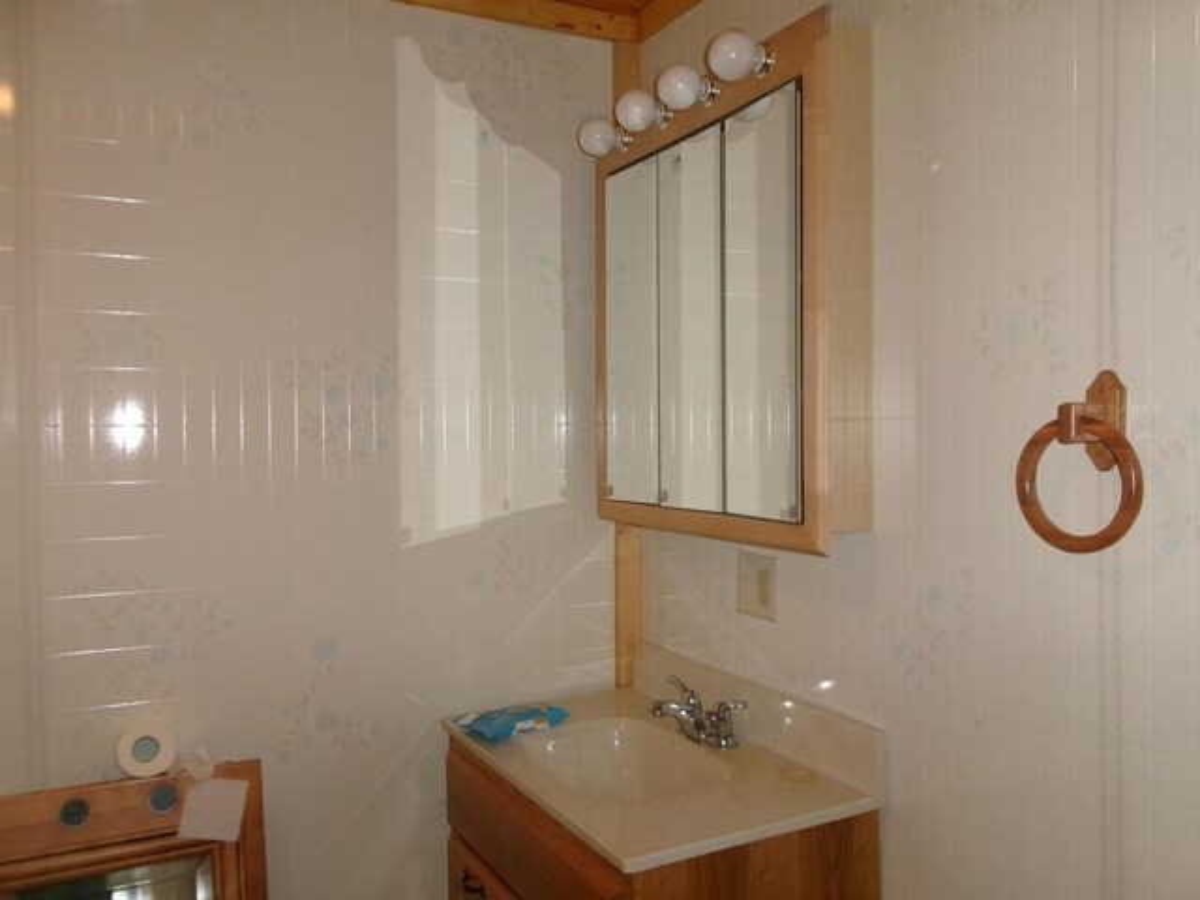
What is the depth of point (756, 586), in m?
1.802
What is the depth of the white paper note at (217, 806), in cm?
168.9
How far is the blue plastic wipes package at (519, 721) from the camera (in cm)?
188.5
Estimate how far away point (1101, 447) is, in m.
1.128
